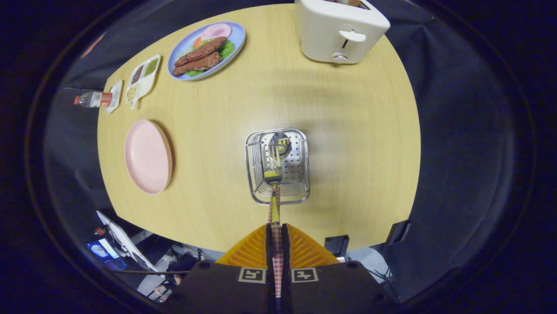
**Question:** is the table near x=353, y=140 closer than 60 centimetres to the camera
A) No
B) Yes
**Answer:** B

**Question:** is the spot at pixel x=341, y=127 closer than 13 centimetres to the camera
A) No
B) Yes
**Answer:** A

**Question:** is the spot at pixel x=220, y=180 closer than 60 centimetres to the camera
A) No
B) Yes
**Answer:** B

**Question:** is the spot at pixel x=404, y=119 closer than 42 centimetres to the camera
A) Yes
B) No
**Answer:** A

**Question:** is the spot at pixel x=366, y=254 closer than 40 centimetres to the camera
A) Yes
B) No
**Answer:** B

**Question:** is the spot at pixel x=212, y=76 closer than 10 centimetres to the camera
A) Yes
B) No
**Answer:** B

